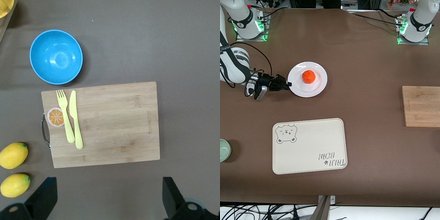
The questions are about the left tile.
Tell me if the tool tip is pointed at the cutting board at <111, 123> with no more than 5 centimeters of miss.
yes
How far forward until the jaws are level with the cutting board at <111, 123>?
The cutting board at <111, 123>: 36.5 centimeters.
